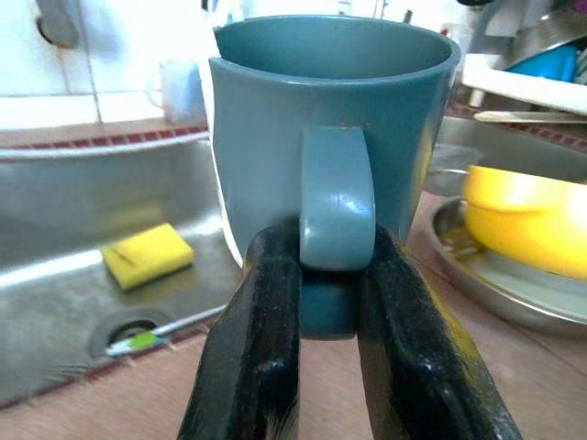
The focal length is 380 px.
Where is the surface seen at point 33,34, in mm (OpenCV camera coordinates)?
(-295, -208, 412)

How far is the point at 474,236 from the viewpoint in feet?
0.73

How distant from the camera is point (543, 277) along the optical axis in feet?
0.64

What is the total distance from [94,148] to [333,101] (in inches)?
16.08

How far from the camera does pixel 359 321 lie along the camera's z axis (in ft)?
0.27

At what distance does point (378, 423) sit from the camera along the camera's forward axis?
6.8cm

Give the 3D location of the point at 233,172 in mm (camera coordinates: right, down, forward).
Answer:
(-20, -15, 119)

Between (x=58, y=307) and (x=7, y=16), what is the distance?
32.0 cm

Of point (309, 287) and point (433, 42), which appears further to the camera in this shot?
point (433, 42)

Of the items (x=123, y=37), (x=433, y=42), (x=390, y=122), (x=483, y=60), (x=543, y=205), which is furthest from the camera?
(x=483, y=60)

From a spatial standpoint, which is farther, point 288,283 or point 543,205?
point 543,205

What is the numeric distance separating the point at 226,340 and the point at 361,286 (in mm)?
33

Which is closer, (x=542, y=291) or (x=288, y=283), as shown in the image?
(x=288, y=283)

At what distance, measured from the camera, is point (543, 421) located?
0.548ft

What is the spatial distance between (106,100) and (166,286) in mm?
257

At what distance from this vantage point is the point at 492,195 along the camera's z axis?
0.19m

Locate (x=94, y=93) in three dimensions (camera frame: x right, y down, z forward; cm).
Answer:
(-25.9, -16.2, 46.9)

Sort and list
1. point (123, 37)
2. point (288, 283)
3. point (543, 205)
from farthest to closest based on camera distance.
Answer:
point (123, 37)
point (543, 205)
point (288, 283)

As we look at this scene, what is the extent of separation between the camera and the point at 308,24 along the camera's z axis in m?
0.16

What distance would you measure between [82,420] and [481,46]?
900 millimetres

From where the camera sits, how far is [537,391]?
0.591ft

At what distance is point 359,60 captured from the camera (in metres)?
0.16

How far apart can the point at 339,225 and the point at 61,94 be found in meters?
0.51
